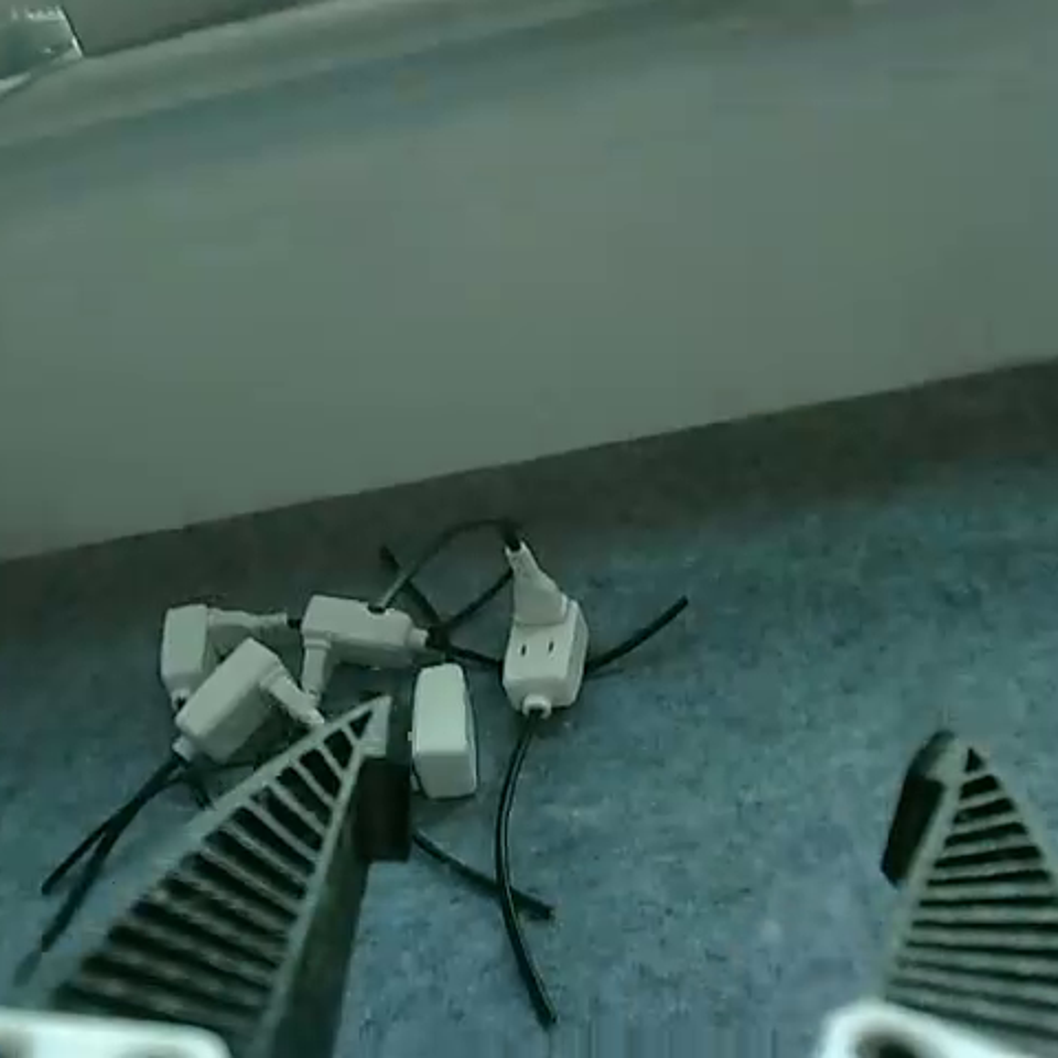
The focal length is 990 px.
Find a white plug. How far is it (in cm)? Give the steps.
Pixel: (252, 682)
Edges: (207, 757), (290, 675)
Span in the image = √((290 - 207)² + (757 - 675)²) = 117 px
Actual span ≈ 4.7 cm
Depth = focal length × actual span / span in the image = 990 × 4.7 / 117 = 39.8 cm
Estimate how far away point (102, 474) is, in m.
0.612
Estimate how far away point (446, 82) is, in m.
0.482
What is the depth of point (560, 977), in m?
0.311
